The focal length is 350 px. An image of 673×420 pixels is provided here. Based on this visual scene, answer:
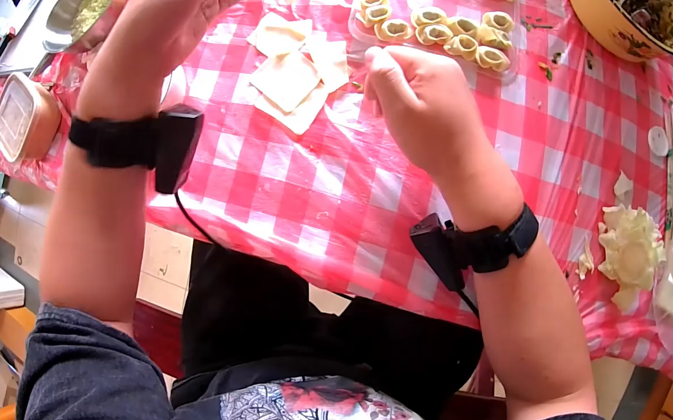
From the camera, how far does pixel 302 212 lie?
1.181ft

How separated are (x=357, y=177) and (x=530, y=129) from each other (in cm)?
19.9

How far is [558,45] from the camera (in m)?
0.332

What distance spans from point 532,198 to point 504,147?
61 mm

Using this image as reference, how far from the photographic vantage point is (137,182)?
257mm

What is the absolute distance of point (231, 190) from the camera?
37.0 centimetres

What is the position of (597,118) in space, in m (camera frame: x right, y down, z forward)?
(0.315, -0.118, 0.326)

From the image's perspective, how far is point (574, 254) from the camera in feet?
1.053

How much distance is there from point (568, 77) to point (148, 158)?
44.8cm

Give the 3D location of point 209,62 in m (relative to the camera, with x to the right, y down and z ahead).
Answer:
(-0.153, -0.184, 0.385)

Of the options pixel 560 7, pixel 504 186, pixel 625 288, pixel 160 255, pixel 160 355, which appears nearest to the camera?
pixel 504 186

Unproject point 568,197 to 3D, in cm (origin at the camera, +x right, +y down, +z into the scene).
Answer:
(25.6, -1.9, 32.5)

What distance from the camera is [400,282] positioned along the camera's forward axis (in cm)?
34.3

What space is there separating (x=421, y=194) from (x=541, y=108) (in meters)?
0.176

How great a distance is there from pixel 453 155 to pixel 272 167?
0.637 feet

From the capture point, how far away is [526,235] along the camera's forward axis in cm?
24.8

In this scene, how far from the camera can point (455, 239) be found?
0.290 m

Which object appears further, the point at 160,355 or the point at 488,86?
the point at 160,355

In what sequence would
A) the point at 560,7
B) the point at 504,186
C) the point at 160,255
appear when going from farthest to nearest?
the point at 160,255 > the point at 560,7 > the point at 504,186

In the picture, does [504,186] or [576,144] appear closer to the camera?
[504,186]

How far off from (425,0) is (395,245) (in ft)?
0.951

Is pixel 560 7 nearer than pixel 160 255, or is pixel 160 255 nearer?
pixel 560 7

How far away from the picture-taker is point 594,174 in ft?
1.060
